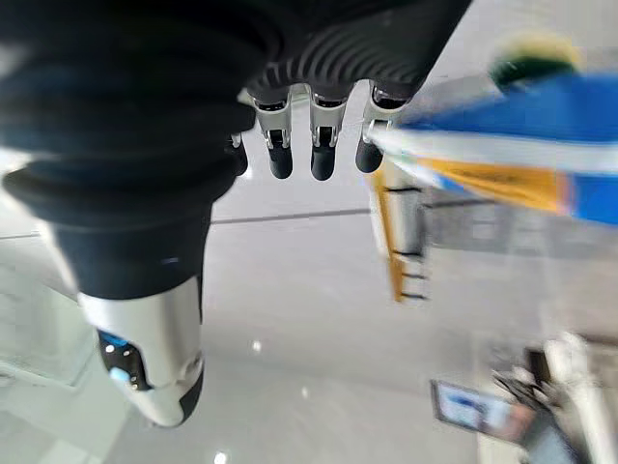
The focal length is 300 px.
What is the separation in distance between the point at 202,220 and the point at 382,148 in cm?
12.4

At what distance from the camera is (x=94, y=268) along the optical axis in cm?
6.1

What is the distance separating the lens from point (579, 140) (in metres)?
0.11

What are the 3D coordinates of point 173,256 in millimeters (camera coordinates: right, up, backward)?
(-26, -2, -66)

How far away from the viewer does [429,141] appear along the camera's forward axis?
0.15 m

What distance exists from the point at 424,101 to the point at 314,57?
37.9cm

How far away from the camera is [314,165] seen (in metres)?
0.21

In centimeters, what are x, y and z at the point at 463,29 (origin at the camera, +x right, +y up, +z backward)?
(17.7, 22.7, -32.1)

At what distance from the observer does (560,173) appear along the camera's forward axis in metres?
0.12

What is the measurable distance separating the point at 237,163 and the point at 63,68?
1.34 inches

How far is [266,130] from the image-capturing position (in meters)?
0.16

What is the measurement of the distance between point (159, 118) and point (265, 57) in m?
0.03

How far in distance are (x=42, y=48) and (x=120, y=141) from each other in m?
0.01

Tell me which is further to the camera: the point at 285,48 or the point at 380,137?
the point at 380,137

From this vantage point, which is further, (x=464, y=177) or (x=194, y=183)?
(x=464, y=177)

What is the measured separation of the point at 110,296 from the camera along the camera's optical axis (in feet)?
0.21

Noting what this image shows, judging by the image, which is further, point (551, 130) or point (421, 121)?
point (421, 121)

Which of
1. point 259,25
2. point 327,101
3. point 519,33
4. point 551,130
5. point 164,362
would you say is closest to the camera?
point 259,25

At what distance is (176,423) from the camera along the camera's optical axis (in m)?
0.10

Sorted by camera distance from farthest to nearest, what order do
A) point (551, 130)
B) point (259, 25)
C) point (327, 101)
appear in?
point (327, 101) > point (551, 130) > point (259, 25)

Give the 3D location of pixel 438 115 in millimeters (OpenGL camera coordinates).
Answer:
(72, 65, -154)

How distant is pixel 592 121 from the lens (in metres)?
0.10
